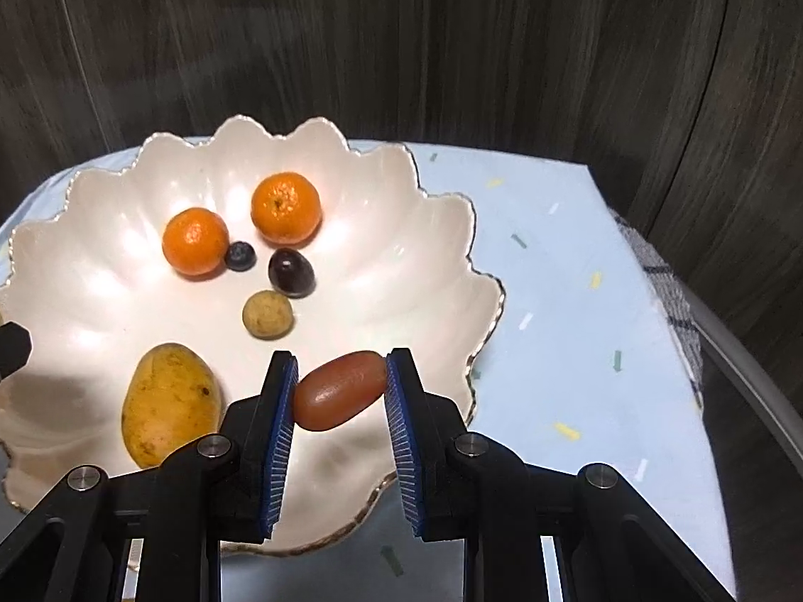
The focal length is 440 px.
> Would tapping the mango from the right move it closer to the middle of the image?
no
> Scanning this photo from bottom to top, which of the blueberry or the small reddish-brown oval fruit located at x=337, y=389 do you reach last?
the blueberry
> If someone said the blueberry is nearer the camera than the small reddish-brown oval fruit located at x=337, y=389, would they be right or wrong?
wrong
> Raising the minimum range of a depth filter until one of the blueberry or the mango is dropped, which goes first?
the mango
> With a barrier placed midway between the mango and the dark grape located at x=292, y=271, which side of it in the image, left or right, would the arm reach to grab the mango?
left
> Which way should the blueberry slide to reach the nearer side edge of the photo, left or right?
left
